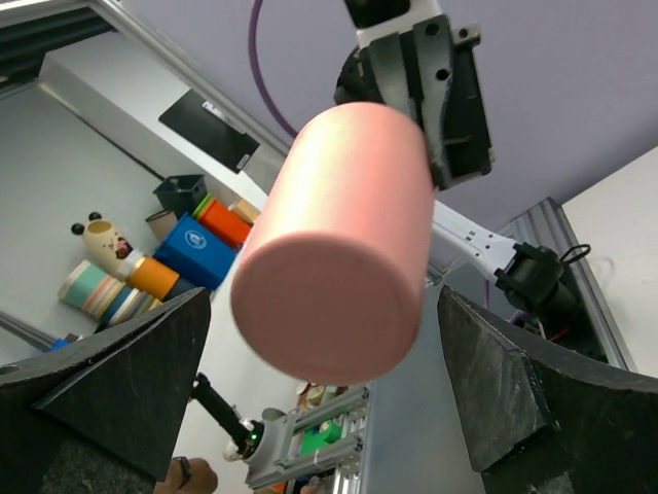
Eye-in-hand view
[request] How much farther into the scene does the surface at column 369, row 124 lie than the surface at column 4, row 390?
[A] 7.8 centimeters
[B] 5.0 centimeters
[C] 12.3 centimeters
[reply] [C] 12.3 centimeters
[request] is the surface at column 496, row 320 closer than 20 centimeters to the camera
[A] Yes
[B] No
[reply] [A] Yes
[request] Compare the depth of the surface at column 169, row 292 and the surface at column 429, row 325; which is closer to the camera?
[A] the surface at column 429, row 325
[B] the surface at column 169, row 292
[reply] [A] the surface at column 429, row 325
[request] What's the spatial distance between the surface at column 169, row 292 and the surface at column 369, row 124?
[A] 126.0 centimeters
[B] 57.5 centimeters
[C] 605.9 centimeters
[D] 276.3 centimeters
[reply] [D] 276.3 centimeters
